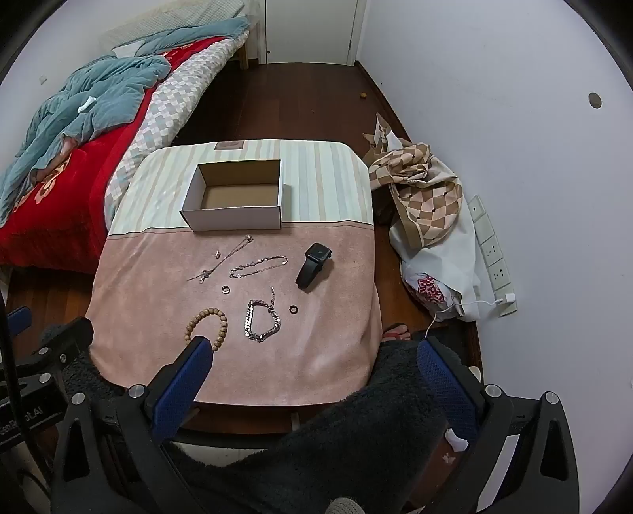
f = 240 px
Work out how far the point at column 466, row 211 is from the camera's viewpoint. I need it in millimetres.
775 millimetres

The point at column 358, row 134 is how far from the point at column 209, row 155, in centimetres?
106.1 centimetres

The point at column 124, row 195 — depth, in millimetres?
461 millimetres

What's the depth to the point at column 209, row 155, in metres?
0.522 metres

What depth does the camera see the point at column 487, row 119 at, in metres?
0.583 metres

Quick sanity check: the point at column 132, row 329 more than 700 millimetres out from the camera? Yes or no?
no

